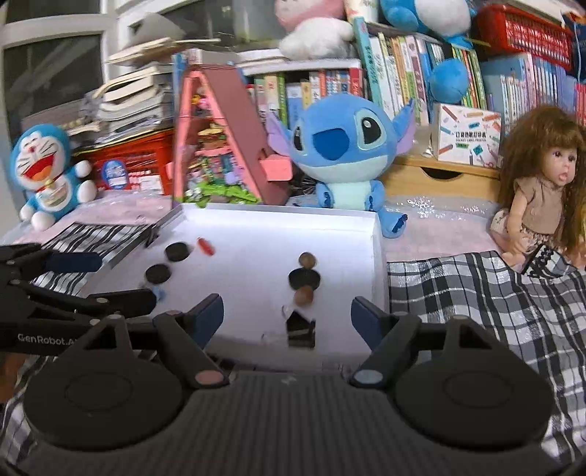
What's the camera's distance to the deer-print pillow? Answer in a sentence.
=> This photo doesn't show any deer-print pillow.
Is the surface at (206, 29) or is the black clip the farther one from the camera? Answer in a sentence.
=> Comparing the black clip and the surface at (206, 29), the more distant object is the surface at (206, 29).
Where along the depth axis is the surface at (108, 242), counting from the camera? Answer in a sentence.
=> The range from the camera to the surface at (108, 242) is 36.8 centimeters.
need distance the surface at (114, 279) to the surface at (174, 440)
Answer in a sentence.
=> The straight-line distance between the surface at (114, 279) and the surface at (174, 440) is 29.8 centimeters.
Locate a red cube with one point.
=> This photo doesn't show any red cube.
